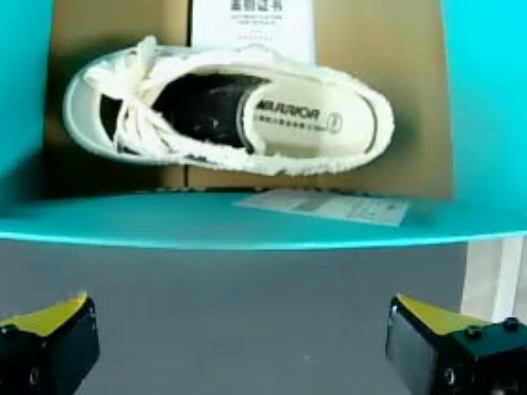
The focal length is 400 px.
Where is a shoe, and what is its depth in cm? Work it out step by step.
Pixel: (254, 112)
Edges: (223, 169), (234, 50)
Size in the image = √((234 − 223)² + (169 − 50)²) = 120 px
True size ≈ 7.9 cm
Depth = focal length × true size / size in the image = 400 × 7.9 / 120 = 26.3 cm
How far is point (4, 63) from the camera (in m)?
0.267
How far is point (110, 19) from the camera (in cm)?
34.5
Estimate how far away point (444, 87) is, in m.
0.345
